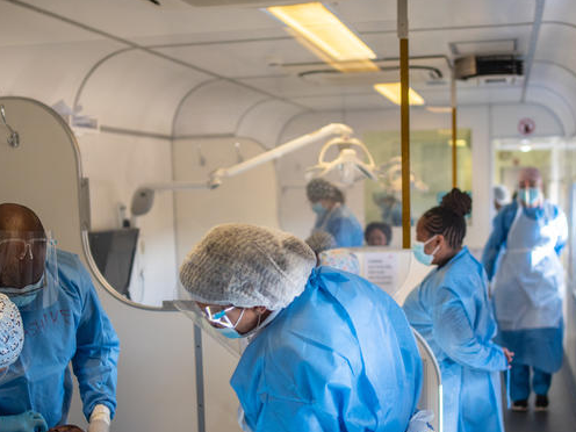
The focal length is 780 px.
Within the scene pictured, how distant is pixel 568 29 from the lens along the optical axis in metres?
4.67

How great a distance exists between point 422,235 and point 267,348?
6.26ft

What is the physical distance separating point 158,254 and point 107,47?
104 inches

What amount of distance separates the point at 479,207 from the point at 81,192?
266 inches

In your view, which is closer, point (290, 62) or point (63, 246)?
point (63, 246)

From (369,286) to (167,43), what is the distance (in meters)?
3.16

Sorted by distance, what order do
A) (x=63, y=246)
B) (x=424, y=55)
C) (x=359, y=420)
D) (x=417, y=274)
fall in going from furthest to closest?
(x=424, y=55) → (x=417, y=274) → (x=63, y=246) → (x=359, y=420)

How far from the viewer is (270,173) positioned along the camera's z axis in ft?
24.3

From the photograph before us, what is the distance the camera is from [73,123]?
5.19m

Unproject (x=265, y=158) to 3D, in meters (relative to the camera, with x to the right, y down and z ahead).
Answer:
(-0.14, -0.35, 4.89)

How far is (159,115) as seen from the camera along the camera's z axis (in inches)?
281

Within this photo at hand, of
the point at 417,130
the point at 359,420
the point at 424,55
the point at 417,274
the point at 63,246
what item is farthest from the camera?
the point at 417,130

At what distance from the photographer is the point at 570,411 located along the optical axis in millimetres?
6647

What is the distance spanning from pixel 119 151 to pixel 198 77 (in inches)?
36.5

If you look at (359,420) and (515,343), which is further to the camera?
(515,343)

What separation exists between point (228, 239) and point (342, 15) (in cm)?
249

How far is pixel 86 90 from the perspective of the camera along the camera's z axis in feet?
18.5

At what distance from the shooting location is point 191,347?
3183mm

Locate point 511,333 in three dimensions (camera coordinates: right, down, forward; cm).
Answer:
(186, 98, 639)

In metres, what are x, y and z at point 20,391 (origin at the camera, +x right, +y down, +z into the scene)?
(-0.96, 0.63, 2.80)

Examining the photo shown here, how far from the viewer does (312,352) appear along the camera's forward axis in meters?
2.08

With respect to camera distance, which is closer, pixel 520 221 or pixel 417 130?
pixel 520 221

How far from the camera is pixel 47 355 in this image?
2.83m
